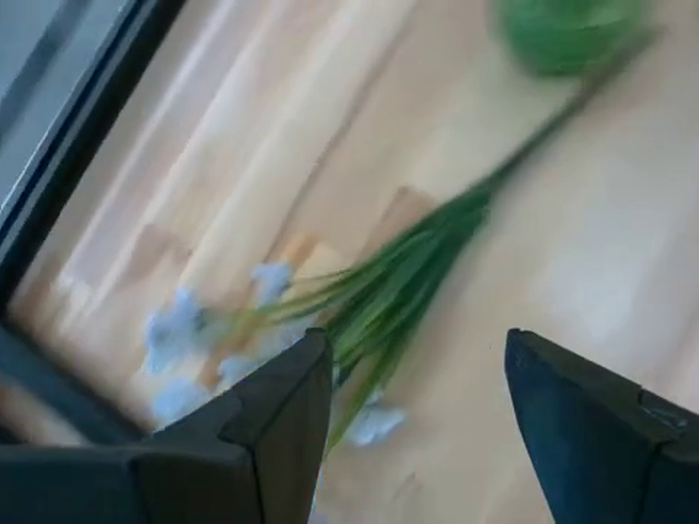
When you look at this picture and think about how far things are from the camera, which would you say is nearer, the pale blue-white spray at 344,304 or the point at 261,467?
point at 261,467
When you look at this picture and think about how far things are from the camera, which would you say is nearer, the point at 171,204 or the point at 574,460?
point at 574,460
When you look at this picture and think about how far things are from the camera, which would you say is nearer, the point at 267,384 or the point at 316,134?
point at 267,384
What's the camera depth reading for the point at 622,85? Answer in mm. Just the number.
240
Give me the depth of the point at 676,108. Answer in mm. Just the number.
233
